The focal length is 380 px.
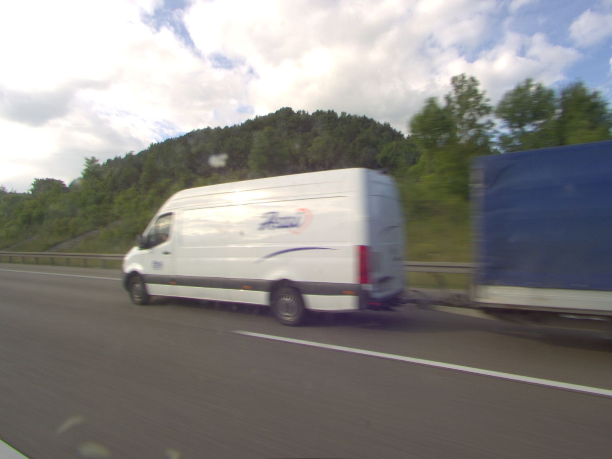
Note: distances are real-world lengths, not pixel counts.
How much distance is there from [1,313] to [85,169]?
172 feet

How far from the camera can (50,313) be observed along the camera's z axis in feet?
25.5

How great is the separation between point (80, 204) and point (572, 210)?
51766mm

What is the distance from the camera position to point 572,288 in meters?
4.31

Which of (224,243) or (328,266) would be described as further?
(224,243)

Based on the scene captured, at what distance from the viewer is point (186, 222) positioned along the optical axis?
8.06 metres

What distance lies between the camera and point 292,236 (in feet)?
21.2

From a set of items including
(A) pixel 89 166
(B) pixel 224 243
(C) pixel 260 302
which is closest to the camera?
(C) pixel 260 302

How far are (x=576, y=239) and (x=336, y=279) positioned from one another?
10.4 ft

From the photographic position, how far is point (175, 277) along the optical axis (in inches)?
315

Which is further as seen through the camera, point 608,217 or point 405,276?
point 405,276

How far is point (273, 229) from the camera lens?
6.72 metres

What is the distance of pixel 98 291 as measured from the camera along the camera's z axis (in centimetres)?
1097

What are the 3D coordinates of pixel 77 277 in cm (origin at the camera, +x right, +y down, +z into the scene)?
(-905, 183, 1493)

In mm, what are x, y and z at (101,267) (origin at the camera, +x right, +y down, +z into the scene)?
(-11082, 1956, 20356)

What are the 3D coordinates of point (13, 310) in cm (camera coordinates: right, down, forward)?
(-621, 166, 800)

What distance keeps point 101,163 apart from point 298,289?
55.5 metres

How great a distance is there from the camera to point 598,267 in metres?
4.20

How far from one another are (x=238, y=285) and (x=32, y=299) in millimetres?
6224

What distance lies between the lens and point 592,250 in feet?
13.9

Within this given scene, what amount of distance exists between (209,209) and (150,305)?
109 inches

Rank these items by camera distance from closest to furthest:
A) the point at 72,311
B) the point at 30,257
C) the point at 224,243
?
the point at 224,243
the point at 72,311
the point at 30,257
